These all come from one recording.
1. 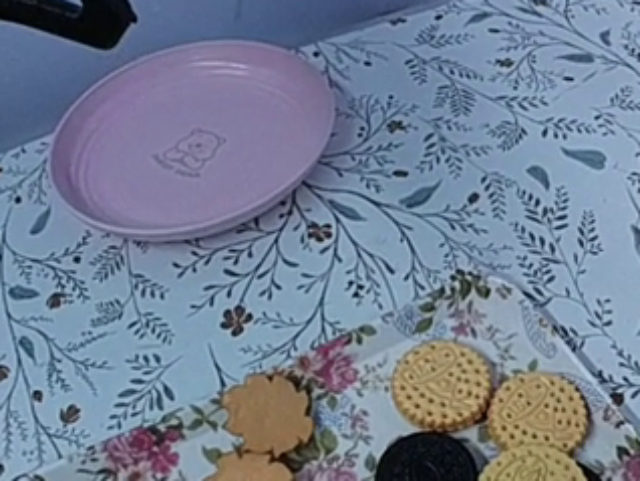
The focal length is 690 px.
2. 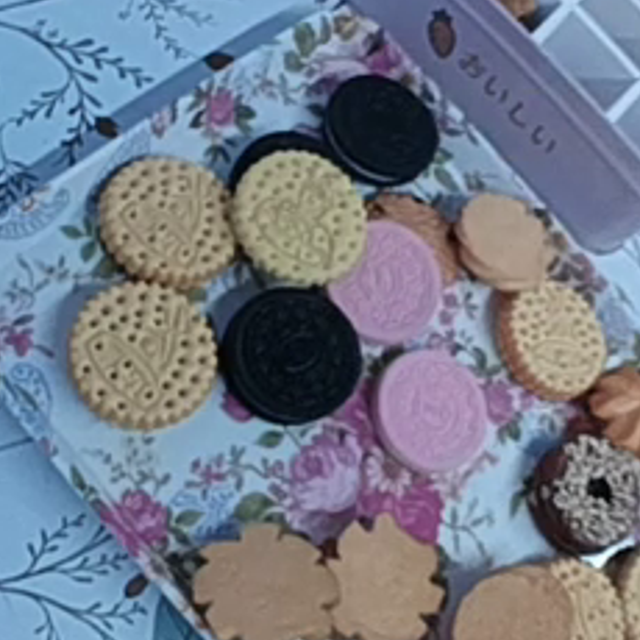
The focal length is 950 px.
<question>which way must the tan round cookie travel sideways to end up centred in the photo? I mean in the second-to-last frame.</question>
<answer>Left</answer>
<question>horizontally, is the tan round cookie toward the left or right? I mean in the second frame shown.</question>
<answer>Left</answer>
